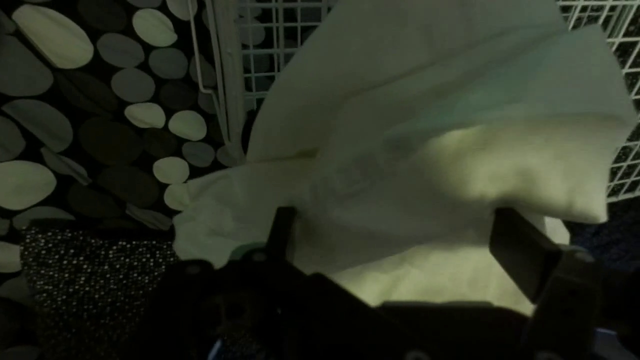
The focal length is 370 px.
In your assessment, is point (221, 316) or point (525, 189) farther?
point (525, 189)

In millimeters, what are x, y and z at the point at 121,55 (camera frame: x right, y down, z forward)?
(-275, -172, 500)

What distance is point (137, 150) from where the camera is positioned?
563 millimetres

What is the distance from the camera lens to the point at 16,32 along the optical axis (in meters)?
0.450

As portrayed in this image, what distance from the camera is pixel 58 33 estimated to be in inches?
18.28

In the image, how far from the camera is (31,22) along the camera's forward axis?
17.74 inches

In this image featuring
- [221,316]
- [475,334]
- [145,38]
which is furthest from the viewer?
[145,38]

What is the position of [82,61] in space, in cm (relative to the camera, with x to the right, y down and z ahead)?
(-31.8, -16.0, 48.7)

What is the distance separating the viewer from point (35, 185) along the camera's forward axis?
0.536 metres

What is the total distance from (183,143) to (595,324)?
58.1 centimetres

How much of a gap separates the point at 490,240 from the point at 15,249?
2.219 ft

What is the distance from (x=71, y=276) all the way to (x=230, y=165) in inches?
11.07

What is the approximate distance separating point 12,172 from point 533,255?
64.4 cm

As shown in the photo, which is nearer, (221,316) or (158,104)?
(221,316)

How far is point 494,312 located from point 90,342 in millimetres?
650

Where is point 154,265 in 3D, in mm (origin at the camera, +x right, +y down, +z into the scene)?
(-261, 130, 569)

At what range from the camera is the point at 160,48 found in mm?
514

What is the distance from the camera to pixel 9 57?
45.7 centimetres

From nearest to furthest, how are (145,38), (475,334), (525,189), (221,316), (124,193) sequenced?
(475,334) < (221,316) < (525,189) < (145,38) < (124,193)

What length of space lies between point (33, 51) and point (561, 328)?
600mm

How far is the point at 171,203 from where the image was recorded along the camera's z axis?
61.4 centimetres

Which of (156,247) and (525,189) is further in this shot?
(156,247)

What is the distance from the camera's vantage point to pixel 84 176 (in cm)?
55.4
